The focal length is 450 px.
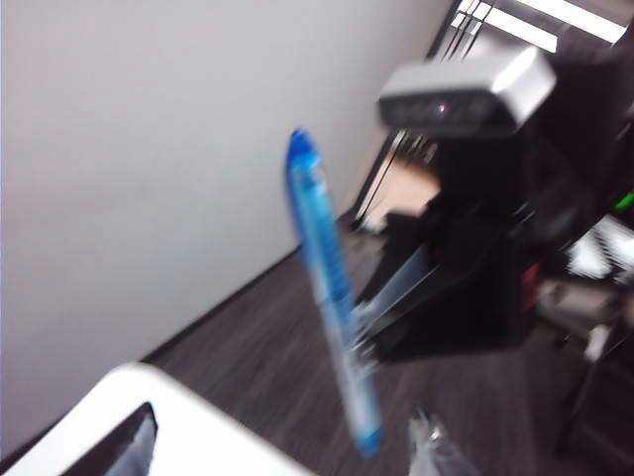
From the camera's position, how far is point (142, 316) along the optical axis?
137.7cm

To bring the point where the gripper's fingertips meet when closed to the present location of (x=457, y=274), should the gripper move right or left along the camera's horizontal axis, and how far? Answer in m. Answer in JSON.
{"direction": "right", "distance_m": 0.066}

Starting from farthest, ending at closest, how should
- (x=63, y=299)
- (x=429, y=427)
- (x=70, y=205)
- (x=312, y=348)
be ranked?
(x=312, y=348) > (x=63, y=299) > (x=70, y=205) > (x=429, y=427)

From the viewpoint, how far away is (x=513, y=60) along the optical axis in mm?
168

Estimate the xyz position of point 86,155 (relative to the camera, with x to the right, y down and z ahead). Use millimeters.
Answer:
(-440, -155, 834)

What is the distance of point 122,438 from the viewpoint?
82 millimetres

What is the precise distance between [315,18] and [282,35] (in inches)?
7.01

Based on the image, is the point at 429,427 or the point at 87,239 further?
the point at 87,239

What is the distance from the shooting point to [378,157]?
3.33m

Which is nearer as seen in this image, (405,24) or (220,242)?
(220,242)

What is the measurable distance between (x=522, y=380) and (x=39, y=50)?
8.903 ft

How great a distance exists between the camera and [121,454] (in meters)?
0.08

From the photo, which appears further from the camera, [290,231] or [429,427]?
[290,231]

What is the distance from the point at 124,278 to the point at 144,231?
0.457ft

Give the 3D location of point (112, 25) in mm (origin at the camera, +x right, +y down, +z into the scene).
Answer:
(-348, -350, 739)

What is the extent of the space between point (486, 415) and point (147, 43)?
211.7 cm

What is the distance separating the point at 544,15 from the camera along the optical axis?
9.257 feet

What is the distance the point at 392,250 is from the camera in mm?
229

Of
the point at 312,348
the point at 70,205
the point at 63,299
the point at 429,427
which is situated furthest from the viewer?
the point at 312,348

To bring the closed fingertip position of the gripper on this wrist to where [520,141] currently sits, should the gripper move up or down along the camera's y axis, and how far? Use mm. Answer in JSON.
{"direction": "up", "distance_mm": 78}

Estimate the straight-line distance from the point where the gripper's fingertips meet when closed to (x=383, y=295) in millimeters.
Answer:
106

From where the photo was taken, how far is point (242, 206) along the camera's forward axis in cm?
159.9

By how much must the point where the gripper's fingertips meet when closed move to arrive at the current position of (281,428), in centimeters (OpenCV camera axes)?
(-14.6, 63.9, 151.5)

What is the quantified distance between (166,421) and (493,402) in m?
2.06

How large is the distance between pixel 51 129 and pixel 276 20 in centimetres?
66.7

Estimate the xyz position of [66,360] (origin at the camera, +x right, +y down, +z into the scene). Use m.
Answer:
(-0.650, 0.305, 1.137)

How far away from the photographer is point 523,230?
0.639ft
